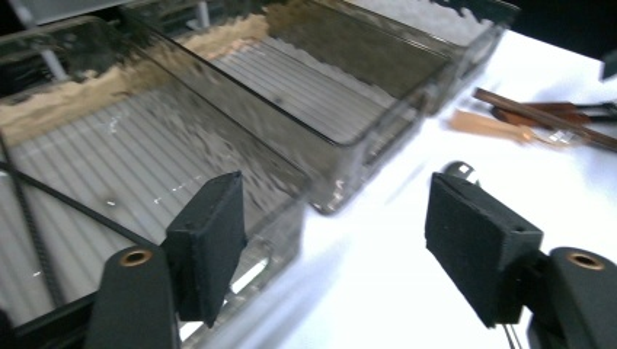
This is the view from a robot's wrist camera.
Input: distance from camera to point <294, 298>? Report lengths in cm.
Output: Approximately 20.2 cm.
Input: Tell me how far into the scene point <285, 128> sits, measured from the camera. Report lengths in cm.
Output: Estimated at 21.0 cm.
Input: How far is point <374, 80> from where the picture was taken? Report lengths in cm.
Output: Approximately 34.2 cm.
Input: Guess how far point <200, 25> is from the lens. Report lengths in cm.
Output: 36.0 cm, roughly.
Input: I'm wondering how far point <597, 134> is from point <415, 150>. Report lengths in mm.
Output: The distance is about 187 mm.
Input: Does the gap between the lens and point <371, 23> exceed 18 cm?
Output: yes
